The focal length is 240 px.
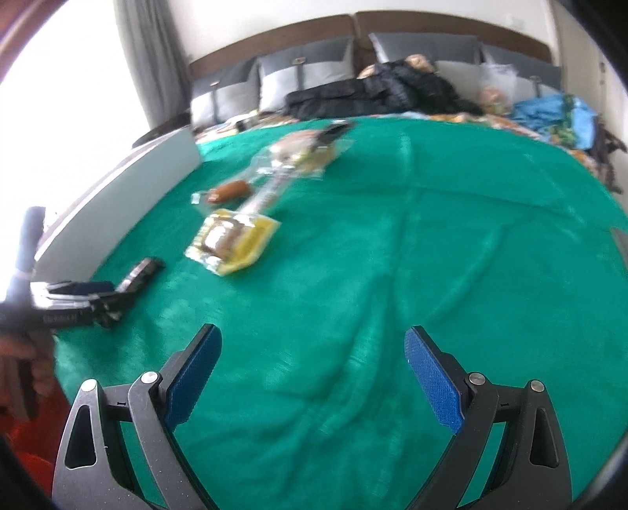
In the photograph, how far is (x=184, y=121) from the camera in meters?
1.472

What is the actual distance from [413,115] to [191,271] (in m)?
0.870

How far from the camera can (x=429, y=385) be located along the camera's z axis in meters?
0.078

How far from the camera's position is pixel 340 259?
0.197 m

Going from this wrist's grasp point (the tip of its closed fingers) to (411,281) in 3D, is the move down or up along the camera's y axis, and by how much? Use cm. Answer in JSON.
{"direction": "up", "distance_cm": 2.0}

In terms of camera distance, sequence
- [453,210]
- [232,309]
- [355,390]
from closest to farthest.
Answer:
[355,390], [232,309], [453,210]

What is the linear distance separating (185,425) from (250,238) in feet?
0.542

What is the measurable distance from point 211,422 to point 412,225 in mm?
226

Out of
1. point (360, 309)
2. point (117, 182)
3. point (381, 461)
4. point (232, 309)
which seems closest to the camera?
point (381, 461)

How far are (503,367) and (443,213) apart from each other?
156 millimetres

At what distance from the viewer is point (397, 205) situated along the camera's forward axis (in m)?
0.233

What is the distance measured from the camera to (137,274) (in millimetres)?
215

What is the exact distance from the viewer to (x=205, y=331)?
102mm

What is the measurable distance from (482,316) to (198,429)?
204 mm

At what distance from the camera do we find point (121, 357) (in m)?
0.164

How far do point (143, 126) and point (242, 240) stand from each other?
6.712 feet

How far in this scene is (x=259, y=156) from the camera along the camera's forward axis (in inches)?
12.19

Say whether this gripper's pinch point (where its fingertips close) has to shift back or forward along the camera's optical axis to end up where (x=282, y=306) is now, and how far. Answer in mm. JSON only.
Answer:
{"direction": "forward", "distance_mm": 48}

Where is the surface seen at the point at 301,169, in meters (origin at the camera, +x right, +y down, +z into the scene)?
(-0.010, -0.102, 0.259)

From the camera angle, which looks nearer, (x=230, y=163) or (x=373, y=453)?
(x=373, y=453)

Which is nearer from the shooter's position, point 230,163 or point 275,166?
point 275,166

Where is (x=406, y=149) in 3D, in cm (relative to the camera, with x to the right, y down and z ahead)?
(15.0, -17.1, 32.8)

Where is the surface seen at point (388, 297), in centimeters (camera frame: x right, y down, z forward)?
(5.5, 2.7, 16.2)

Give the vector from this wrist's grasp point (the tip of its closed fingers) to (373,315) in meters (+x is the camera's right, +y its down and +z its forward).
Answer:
(0.041, 0.001, 0.026)

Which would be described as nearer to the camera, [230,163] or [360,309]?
[360,309]

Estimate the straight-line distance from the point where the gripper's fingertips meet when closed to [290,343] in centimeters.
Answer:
3.4

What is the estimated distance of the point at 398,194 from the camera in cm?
24.7
